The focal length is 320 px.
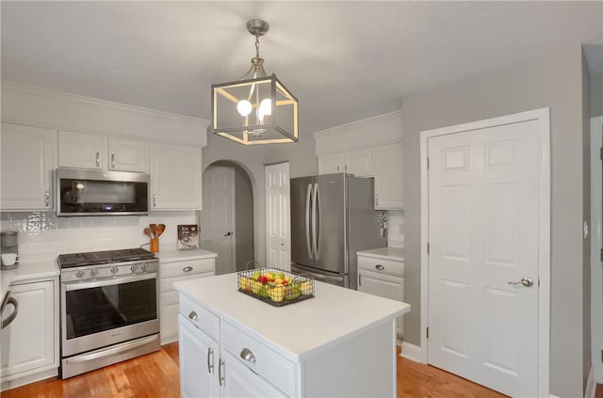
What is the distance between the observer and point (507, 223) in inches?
89.5

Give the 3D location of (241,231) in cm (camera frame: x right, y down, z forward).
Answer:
(-102, 56, 539)

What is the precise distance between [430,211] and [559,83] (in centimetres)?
122

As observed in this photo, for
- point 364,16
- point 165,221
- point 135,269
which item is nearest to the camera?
point 364,16

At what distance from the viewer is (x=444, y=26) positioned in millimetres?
1743

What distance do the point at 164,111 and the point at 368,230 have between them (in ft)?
8.34

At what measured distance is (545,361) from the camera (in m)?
2.10

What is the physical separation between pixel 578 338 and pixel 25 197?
13.8 ft

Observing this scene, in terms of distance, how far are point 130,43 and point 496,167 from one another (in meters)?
2.59

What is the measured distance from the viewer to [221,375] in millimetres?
1566

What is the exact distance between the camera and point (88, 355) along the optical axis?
264cm

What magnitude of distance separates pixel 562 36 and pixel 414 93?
1079mm

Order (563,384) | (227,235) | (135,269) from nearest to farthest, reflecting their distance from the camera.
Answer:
(563,384) < (135,269) < (227,235)

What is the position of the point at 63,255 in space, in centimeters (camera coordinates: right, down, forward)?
(-222, 53, 295)

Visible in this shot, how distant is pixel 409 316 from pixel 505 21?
2.35m

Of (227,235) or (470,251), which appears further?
(227,235)

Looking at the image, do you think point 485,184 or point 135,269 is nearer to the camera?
point 485,184

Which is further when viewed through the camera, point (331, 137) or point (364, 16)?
point (331, 137)

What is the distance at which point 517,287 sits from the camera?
2.23 m

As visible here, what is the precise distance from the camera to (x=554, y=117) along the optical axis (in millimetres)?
2068

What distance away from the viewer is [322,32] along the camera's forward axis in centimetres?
179

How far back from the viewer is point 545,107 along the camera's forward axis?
2.10 metres

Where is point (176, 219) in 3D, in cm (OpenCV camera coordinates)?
(-149, 25, 379)
